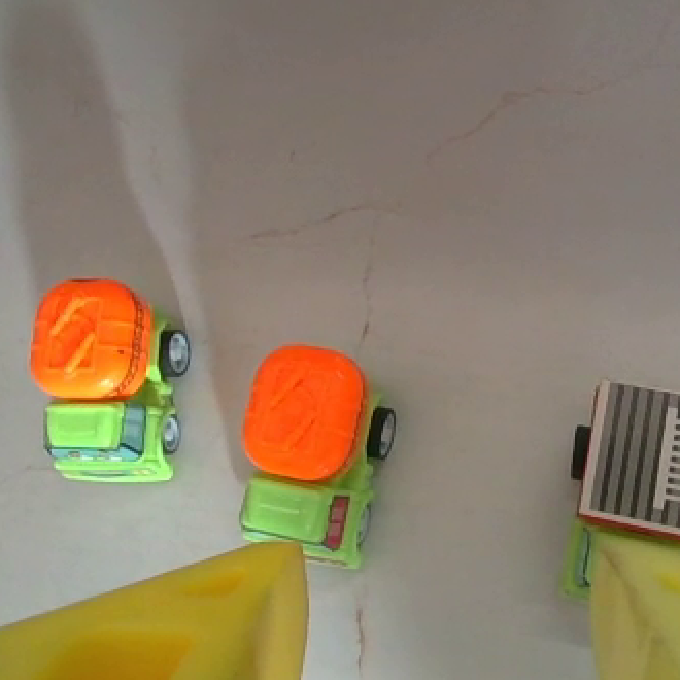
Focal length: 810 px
[request] I want to add a text label beside the grey-striped car at (x=650, y=462) on its side away from the gripper. Should it go to the right or left of the grey-striped car at (x=650, y=462)?
[reply] right
[request] Which way in the image should the orange-topped car at (x=310, y=442) be dragged so it ends up nearer the grey-striped car at (x=650, y=462), right or left?
[reply] right
